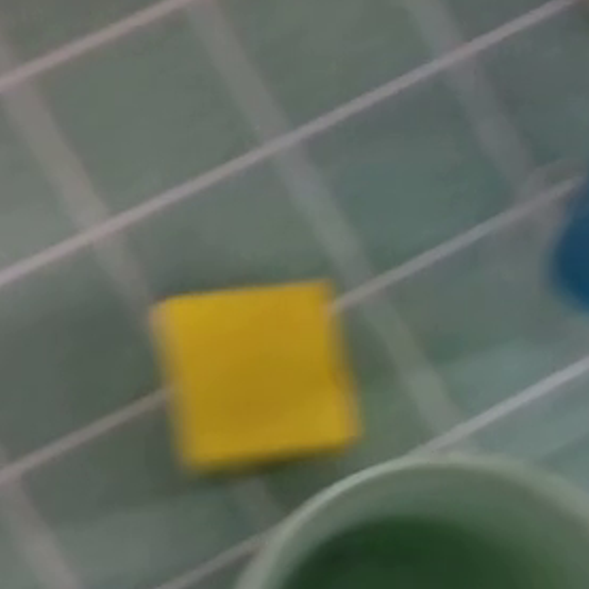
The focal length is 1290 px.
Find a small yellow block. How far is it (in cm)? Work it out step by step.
Pixel: (251, 356)
Opposite edges: (173, 387), (342, 357)
Size in pixels = √((342 - 173)² + (387 - 357)²) = 172 px
Real size ≈ 3.7 cm
Depth = focal length × real size / size in pixels = 1290 × 3.7 / 172 = 27.8 cm
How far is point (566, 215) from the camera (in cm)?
30.3
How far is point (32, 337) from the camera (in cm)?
30.8
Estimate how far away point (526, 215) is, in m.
0.328
